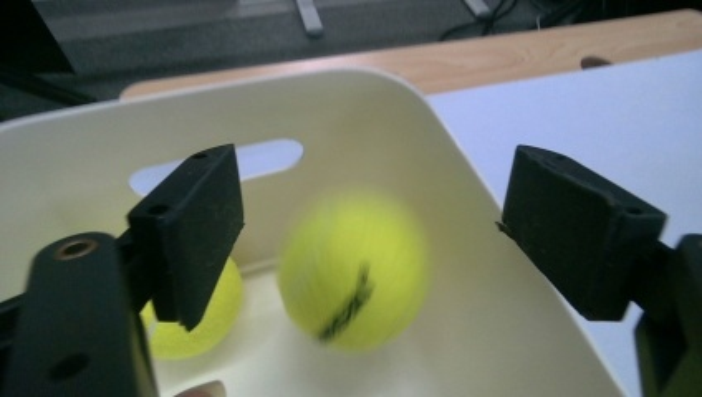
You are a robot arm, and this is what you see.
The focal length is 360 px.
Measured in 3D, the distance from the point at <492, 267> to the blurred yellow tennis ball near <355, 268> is 2.2 inches.
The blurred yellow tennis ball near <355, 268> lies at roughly 6.0 inches from the camera.
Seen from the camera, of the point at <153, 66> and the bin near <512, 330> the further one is the point at <153, 66>.
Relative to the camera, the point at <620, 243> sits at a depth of 2.8 inches.
